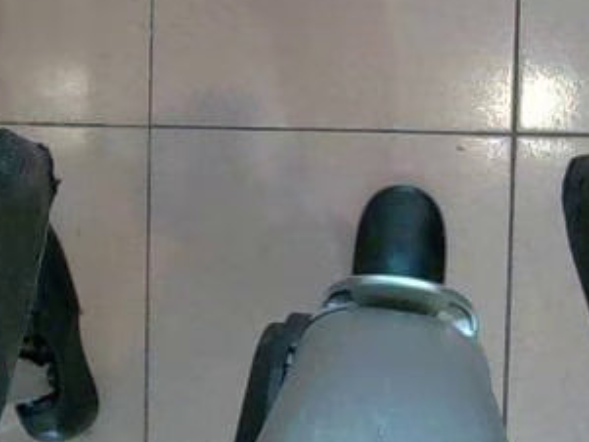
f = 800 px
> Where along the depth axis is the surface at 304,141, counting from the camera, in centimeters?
65 cm
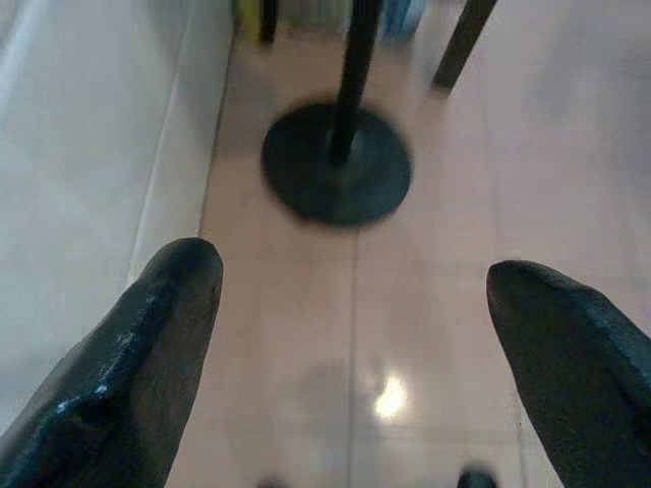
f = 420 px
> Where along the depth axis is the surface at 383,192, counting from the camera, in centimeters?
79 cm
